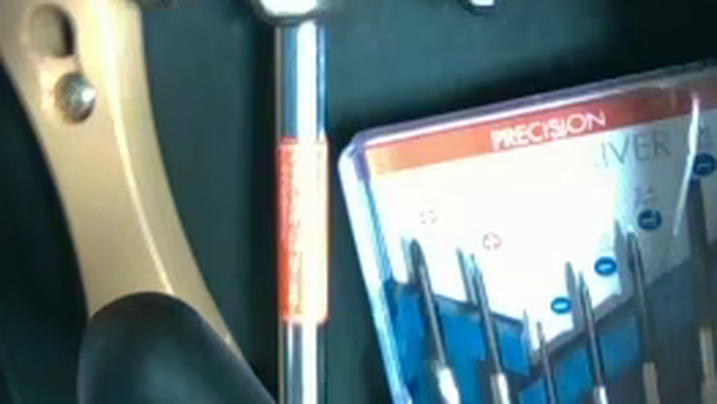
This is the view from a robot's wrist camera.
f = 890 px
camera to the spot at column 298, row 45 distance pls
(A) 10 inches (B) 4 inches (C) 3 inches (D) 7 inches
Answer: (D) 7 inches
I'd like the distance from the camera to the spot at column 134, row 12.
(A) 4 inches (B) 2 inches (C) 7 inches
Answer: (C) 7 inches
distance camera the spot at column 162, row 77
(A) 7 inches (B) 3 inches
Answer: (A) 7 inches
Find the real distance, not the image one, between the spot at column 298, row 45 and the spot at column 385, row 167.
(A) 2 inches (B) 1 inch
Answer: (B) 1 inch
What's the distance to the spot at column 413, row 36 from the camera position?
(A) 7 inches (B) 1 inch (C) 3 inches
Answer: (A) 7 inches
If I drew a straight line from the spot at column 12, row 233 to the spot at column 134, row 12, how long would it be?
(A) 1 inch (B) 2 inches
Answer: (B) 2 inches
